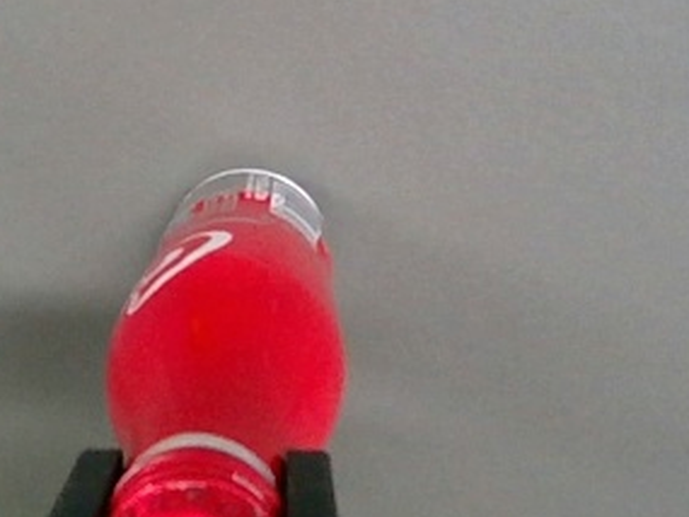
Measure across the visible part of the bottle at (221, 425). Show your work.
Physical size: about 4.1 cm
Endpoints: (112, 420), (329, 430)
Apparent size = sqrt((329 - 112)^2 + (430 - 420)^2) = 217 px
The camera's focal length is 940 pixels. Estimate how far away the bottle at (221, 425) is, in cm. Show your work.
Distance = focal length * physical size / apparent size = 940 * 4.1 / 217 = 17.8 cm
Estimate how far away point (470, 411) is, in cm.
33.4
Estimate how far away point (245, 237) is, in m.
0.21
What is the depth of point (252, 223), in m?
0.23
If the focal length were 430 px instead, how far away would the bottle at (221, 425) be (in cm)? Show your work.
Distance = focal length * physical size / apparent size = 430 * 4.1 / 217 = 8.1 cm
